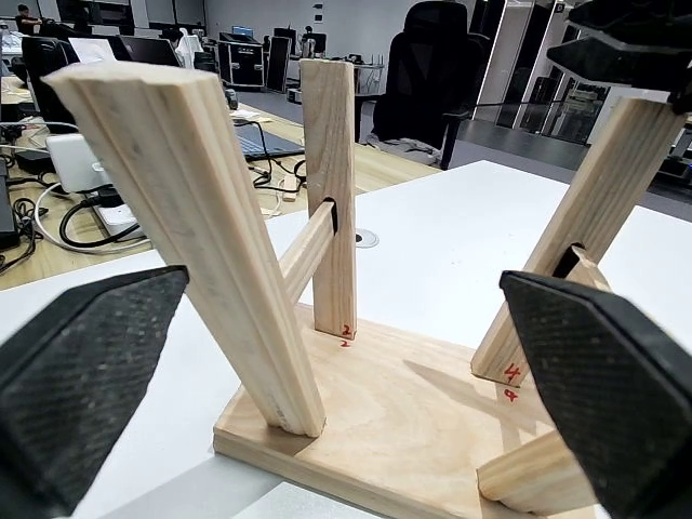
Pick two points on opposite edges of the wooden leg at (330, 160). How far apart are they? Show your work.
Real size ≈ 19.3 cm
Endpoints: (326, 61), (338, 335)
Size in pixels = sqrt((338 - 326)^2 + (335 - 61)^2) = 274 px
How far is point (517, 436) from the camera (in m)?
0.217
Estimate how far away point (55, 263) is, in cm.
37.3
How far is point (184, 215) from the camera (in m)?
0.097
